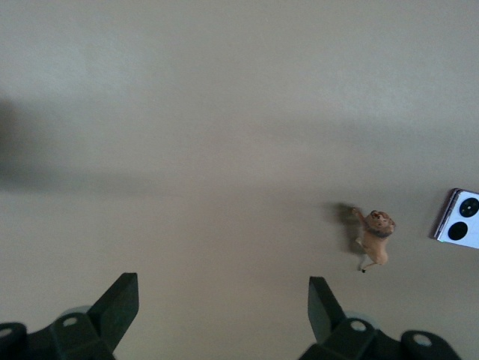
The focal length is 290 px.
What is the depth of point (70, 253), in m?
0.43
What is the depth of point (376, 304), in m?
0.49
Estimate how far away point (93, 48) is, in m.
0.36
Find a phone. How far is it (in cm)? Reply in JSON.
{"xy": [459, 220], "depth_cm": 44.7}
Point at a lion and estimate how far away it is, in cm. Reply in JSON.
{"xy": [374, 235], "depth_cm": 38.9}
